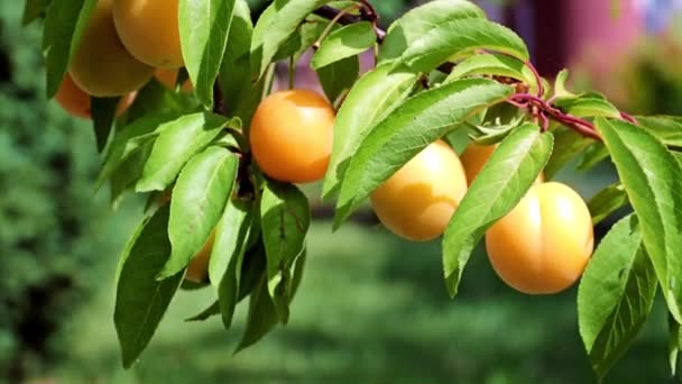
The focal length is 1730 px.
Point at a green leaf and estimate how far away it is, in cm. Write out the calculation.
Position in the image: (411, 135)
Edges: (334, 218), (485, 79)
Apparent span = √((485 − 334)² + (218 − 79)²) = 205 px
Real span ≈ 7.2 cm
Depth = focal length × real span / apparent span = 1730 × 7.2 / 205 = 60.8 cm
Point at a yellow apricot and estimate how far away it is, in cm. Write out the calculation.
Position in the image: (542, 240)
Edges: (509, 285), (578, 194)
Apparent span = √((578 − 509)² + (285 − 194)²) = 114 px
Real span ≈ 4.3 cm
Depth = focal length × real span / apparent span = 1730 × 4.3 / 114 = 65.3 cm
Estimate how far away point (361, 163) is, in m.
0.604
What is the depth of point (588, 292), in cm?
63.0
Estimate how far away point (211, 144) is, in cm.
66.5
